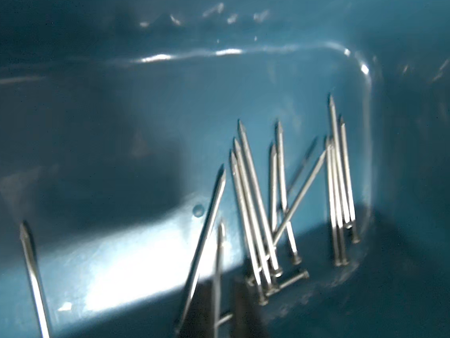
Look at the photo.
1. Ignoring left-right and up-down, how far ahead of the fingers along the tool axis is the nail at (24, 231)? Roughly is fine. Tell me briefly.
About 1 cm.
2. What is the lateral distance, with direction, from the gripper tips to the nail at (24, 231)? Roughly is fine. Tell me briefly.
Close to 7 cm to the left.
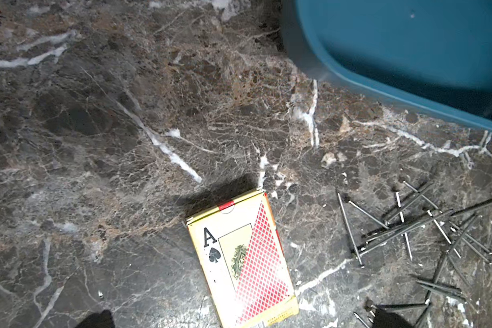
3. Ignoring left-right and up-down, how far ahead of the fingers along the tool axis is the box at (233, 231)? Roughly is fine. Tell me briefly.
About 11 cm.
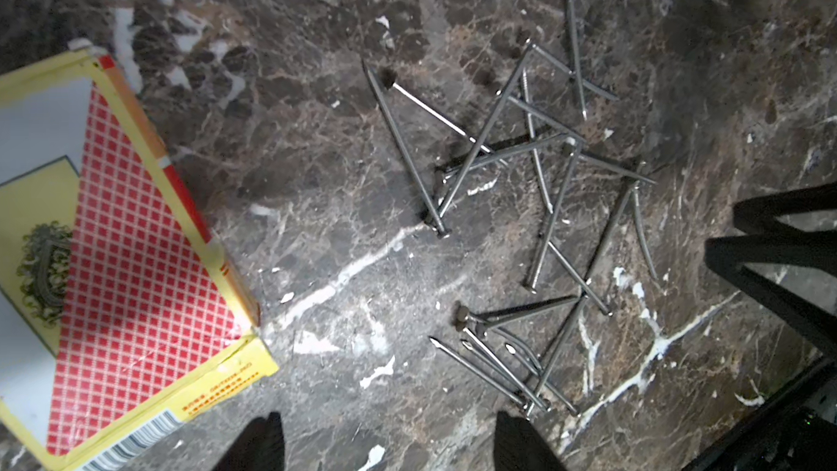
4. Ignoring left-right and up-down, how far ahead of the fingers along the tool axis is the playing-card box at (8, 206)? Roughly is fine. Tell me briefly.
About 3 cm.
